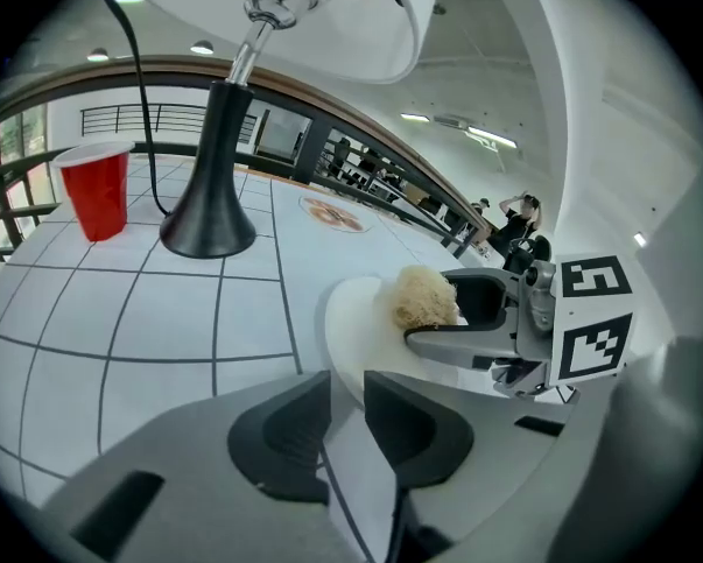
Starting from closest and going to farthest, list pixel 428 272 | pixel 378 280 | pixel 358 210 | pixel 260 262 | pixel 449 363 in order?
pixel 449 363, pixel 260 262, pixel 428 272, pixel 378 280, pixel 358 210

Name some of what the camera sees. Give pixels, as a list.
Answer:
- red cup [97,190]

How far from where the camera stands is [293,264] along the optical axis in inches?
6.89

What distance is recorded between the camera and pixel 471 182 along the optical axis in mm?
3799

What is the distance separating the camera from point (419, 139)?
4.341 meters

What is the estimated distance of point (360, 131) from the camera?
43.9 cm

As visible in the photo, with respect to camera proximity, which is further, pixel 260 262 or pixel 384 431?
pixel 260 262

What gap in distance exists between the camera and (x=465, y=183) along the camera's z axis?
153.53 inches

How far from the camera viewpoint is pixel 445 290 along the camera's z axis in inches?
6.75

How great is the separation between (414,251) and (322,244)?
0.892 feet

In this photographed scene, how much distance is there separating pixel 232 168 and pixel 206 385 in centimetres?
16.7

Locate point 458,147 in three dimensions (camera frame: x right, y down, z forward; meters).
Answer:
(2.932, -3.676, 3.728)

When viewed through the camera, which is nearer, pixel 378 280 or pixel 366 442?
pixel 366 442

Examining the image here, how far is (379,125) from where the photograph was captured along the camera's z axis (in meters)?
0.435

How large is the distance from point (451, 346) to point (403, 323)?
4.9cm

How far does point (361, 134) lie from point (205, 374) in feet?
2.092

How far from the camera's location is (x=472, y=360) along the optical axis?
11.7cm

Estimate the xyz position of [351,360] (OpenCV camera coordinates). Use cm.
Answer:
(0.0, 5.8, 12.2)
